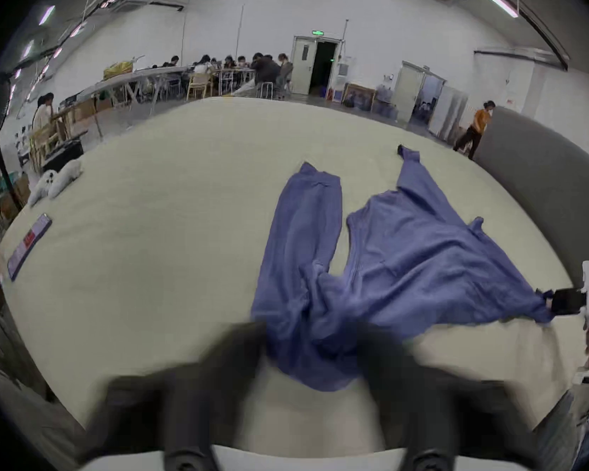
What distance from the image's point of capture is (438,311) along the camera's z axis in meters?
0.179

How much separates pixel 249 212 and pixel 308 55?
741.1 centimetres

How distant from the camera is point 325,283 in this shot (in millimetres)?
205

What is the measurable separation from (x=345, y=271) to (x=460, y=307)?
0.159m

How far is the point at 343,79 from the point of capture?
5041 millimetres

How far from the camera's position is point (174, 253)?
0.218m

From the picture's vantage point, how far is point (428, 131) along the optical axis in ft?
17.284

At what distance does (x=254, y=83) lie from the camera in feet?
11.759

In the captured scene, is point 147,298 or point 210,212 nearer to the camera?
point 147,298

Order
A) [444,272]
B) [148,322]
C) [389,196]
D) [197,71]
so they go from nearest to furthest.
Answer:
[148,322], [444,272], [389,196], [197,71]

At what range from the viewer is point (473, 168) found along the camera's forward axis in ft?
2.635

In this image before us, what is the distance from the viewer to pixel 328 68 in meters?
5.205

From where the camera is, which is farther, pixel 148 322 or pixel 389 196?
pixel 389 196

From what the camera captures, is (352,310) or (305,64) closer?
(352,310)

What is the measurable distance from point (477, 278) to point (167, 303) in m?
0.402

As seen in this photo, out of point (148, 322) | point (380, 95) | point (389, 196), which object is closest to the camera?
point (148, 322)

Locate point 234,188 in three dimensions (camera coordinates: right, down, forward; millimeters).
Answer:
(-101, -77, 321)

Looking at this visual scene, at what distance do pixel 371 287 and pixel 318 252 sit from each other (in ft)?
0.255

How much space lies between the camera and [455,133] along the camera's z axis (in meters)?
4.535

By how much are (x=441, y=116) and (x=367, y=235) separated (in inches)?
289.51

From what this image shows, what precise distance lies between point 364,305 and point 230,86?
572.3 cm

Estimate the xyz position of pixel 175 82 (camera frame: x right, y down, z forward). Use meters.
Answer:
(-3.229, -3.944, 3.674)

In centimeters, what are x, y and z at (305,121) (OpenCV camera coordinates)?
(3.8, -45.5, 71.7)
